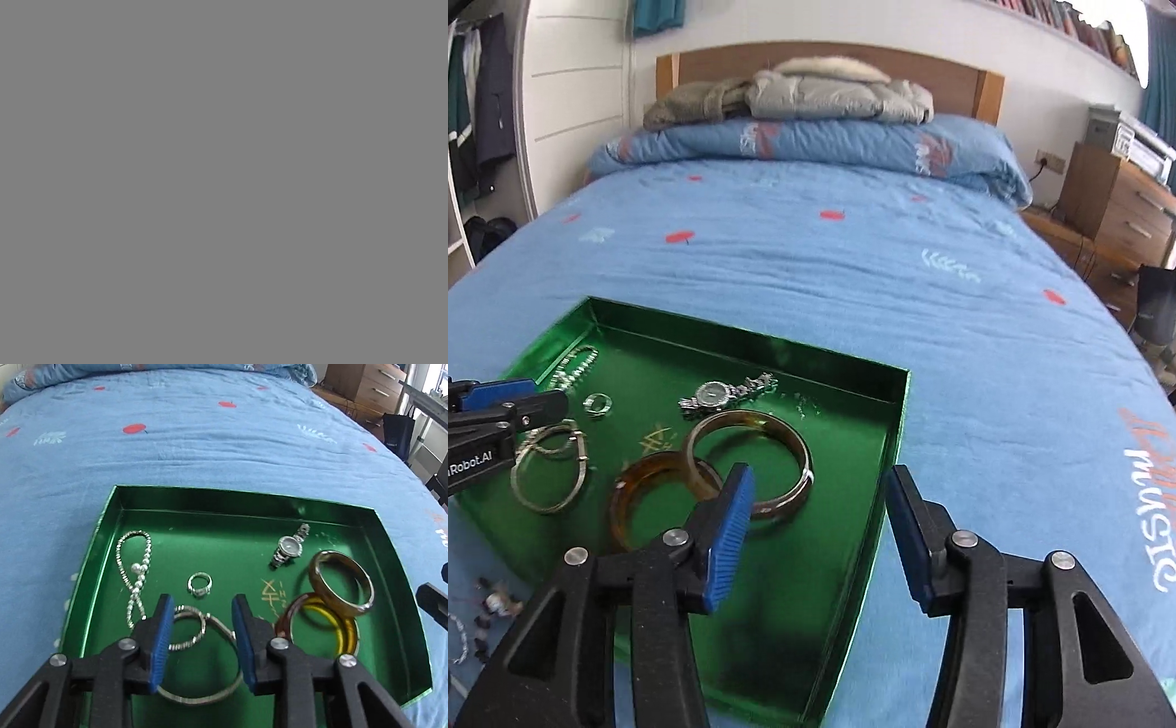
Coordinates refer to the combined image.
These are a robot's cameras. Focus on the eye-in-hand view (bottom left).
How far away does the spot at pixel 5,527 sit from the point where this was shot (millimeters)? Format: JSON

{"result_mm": 190}

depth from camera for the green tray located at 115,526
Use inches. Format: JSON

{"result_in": 8.2}

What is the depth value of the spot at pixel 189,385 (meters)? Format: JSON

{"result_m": 0.574}

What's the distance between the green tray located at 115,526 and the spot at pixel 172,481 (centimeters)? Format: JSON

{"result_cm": 9.3}

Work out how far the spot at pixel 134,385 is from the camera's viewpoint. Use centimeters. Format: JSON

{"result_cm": 56.4}

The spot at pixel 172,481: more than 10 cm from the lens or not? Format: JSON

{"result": true}

